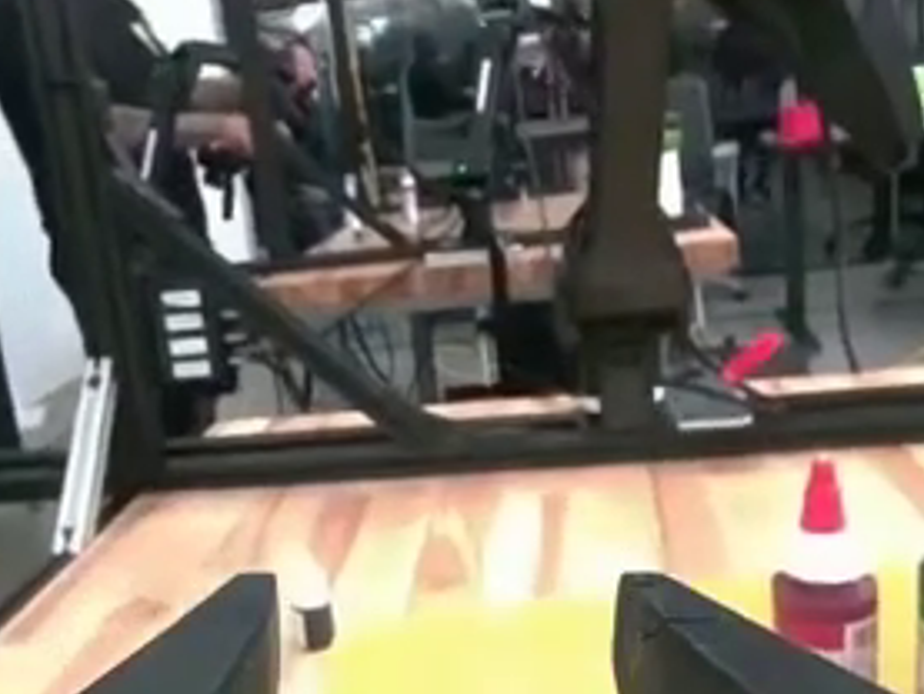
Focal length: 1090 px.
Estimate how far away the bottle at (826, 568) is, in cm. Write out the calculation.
Physical span ~ 2.9 cm
Opposite edges: (782, 568), (872, 568)
Apparent span = 872 - 782 = 90 px
Distance = focal length * physical span / apparent span = 1090 * 2.9 / 90 = 35.1 cm
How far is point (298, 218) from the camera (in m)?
2.418
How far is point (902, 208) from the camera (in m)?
4.561
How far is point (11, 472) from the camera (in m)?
0.863
